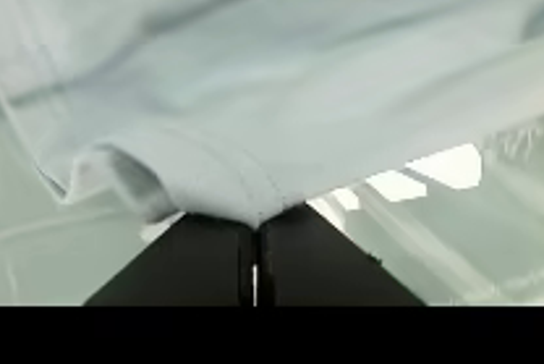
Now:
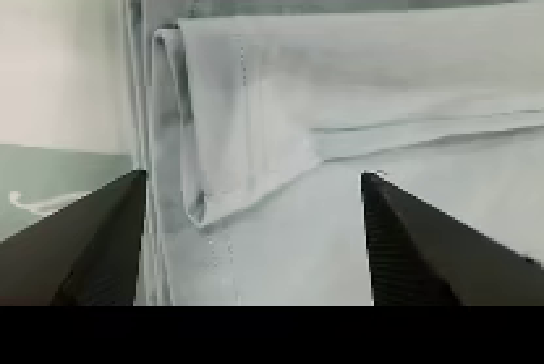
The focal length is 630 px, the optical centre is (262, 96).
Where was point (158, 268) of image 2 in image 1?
out of view
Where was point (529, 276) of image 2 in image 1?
on the gripper
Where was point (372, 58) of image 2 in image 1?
out of view
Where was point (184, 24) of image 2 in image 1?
out of view
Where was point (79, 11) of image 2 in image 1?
out of view
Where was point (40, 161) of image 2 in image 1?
out of view
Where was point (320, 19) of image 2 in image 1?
out of view
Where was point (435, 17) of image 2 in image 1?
out of view
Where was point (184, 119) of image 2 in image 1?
out of view
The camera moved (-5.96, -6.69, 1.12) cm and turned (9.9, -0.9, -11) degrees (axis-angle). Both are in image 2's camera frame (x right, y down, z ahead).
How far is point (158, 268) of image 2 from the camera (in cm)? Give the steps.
Same point in image 1: out of view, so can't triangulate
Estimated depth ≈ 21.7 cm
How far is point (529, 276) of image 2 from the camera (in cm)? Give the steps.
Same point in image 1: it moves with the camera, so can't triangulate
Estimated depth ≈ 7.6 cm
